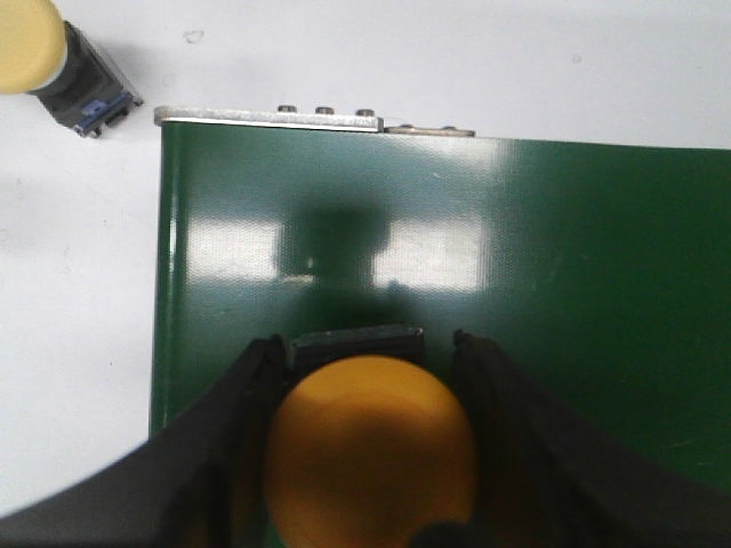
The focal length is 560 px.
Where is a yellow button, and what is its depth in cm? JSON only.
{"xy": [371, 456], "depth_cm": 9.7}
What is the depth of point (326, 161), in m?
0.198
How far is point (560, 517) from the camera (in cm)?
7.3
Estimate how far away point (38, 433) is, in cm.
26.2
